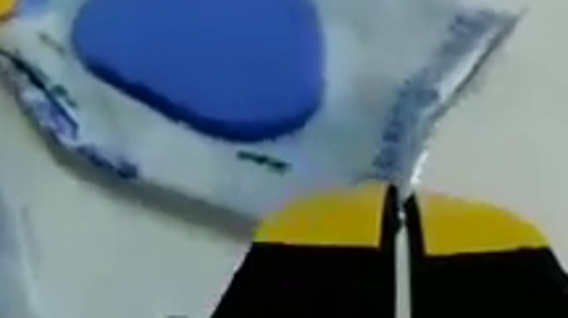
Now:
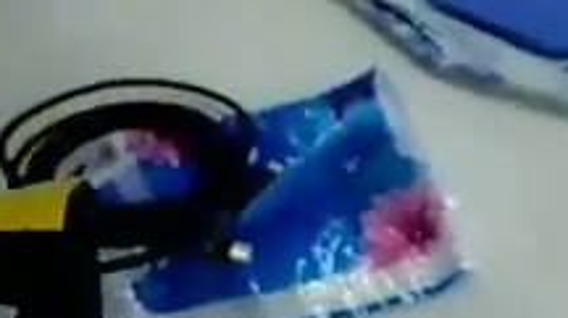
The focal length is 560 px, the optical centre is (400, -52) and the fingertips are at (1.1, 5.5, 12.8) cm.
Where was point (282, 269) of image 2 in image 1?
out of view
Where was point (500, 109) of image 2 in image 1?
[142, 215]
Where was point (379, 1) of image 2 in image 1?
[16, 58]
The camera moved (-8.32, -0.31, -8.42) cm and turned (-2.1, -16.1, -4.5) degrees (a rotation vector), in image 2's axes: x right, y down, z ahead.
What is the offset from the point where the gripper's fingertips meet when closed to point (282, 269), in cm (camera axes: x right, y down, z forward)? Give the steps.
Match in image 1: out of view, so can't triangulate
Estimated depth ~ 16.9 cm
Right of the camera ~ -4.1 cm
Down from the camera ~ 11.2 cm
From the fingertips = (right, down, depth) - fingertips = (-4.1, 11.2, 16.9) - (1.1, 5.5, 12.8) = (-5.2, 5.7, 4.1) cm
Between the fingers? no
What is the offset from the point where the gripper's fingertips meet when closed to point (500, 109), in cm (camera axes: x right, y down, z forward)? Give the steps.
Match in image 1: (142, 215)
Lens distortion: too large to triangulate
Estimated depth ~ 23.6 cm
Right of the camera ~ 4.4 cm
Down from the camera ~ 7.1 cm
From the fingertips = (right, down, depth) - fingertips = (4.4, 7.1, 23.6) - (1.1, 5.5, 12.8) = (3.3, 1.6, 10.8) cm
Between the fingers? no
